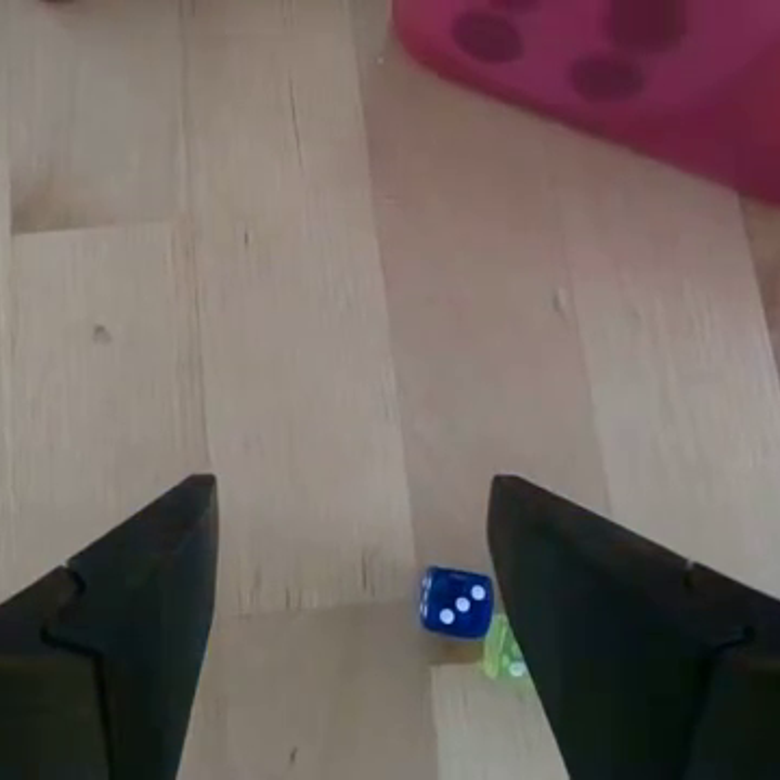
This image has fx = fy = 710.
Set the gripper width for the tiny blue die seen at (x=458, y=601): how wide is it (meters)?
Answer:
Best guess: 0.015 m.
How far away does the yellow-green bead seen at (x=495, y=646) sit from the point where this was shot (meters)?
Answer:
It's roughly 0.155 m from the lens.
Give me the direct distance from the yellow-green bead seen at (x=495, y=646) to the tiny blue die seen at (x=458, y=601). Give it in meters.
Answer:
Looks like 0.015 m.
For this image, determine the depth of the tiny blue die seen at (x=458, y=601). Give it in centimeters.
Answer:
That's 15.1 cm.
